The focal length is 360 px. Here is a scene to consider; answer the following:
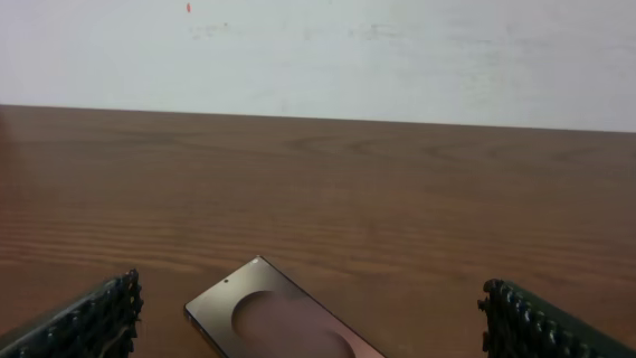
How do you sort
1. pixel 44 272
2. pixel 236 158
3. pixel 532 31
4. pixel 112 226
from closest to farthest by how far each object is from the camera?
pixel 44 272, pixel 112 226, pixel 236 158, pixel 532 31

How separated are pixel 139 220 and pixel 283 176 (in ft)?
0.56

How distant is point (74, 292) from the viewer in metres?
0.29

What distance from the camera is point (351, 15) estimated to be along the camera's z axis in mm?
533

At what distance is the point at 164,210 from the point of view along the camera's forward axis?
1.275 feet

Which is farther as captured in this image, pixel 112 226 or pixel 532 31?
pixel 532 31

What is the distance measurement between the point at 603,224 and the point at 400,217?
0.23m

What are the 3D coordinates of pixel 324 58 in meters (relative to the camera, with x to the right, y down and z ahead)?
(0.011, -0.189, 0.567)

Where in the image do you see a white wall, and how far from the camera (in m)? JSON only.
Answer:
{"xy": [318, 36], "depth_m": 0.549}

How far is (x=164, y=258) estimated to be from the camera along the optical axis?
330 millimetres

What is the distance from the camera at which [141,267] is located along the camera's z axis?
31.9 cm

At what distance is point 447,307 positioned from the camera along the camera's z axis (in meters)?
0.30

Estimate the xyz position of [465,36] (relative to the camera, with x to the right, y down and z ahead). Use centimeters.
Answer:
(22.7, -21.9, 54.9)

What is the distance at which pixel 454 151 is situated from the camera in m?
0.53

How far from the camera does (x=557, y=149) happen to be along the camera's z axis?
557mm

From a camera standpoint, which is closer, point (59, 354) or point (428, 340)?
point (59, 354)

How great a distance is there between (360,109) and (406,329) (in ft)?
1.33

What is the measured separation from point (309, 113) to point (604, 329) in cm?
46.9
